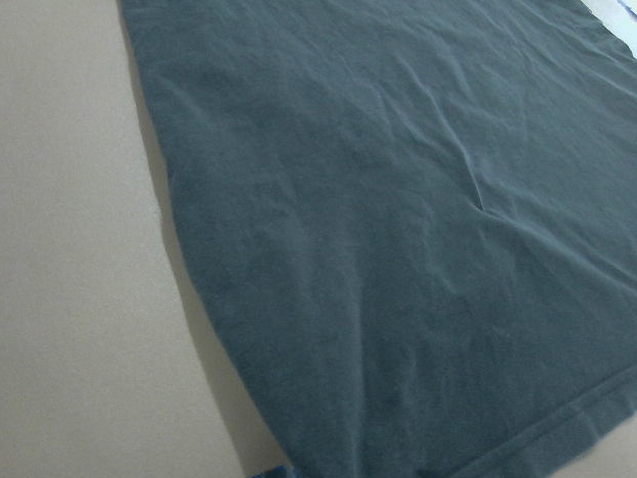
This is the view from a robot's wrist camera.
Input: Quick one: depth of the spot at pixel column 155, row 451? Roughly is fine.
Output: 17 centimeters
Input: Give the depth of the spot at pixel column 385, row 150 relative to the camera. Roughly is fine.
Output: 29 centimeters
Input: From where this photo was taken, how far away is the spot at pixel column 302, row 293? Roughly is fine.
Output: 22 centimeters
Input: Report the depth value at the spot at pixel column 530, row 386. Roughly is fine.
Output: 24 centimeters
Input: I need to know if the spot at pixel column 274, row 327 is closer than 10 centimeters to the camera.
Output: no
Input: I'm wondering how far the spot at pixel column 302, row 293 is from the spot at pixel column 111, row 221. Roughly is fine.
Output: 9 centimeters
